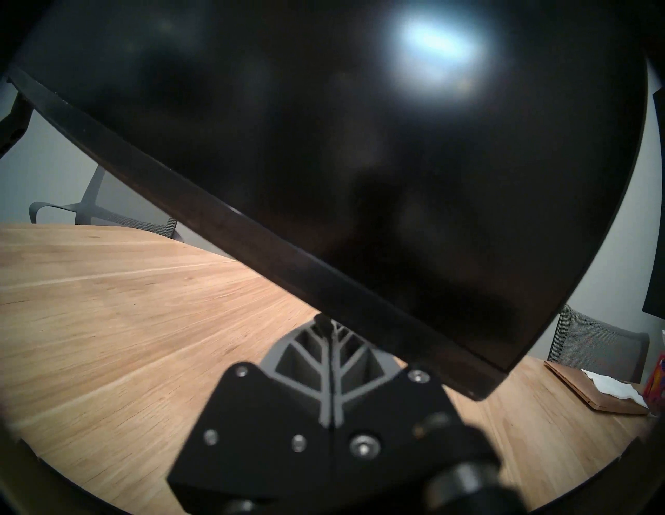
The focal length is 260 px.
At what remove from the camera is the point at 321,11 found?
0.203 ft

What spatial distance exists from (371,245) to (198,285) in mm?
394

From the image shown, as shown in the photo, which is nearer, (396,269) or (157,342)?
(396,269)

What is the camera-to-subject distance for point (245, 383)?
0.069 m

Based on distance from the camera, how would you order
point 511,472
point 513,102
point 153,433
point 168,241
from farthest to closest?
point 168,241
point 511,472
point 153,433
point 513,102

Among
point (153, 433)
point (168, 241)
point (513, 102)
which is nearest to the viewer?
point (513, 102)

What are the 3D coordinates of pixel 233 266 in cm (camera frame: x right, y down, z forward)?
(-21.4, 3.1, 55.7)

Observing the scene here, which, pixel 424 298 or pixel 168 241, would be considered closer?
pixel 424 298

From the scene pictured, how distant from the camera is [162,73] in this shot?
0.231ft

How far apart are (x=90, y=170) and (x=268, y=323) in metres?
1.763

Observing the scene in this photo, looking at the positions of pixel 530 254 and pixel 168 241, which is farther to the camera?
pixel 168 241

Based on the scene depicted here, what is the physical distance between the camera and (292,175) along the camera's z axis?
74mm

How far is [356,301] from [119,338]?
0.250 metres

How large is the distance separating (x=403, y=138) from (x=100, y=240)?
604 millimetres

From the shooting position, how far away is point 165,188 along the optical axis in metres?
0.078

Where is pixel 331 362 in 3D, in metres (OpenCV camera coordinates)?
(0.001, 0.038, 0.086)

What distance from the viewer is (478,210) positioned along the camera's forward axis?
6.9 cm

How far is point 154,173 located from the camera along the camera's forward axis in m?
0.077

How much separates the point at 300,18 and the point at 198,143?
0.048 meters

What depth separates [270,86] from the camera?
6.9 cm

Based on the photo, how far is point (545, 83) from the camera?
57 millimetres

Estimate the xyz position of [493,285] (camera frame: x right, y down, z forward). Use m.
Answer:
(0.051, 0.010, 0.074)

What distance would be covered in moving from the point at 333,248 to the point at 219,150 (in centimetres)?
4.6
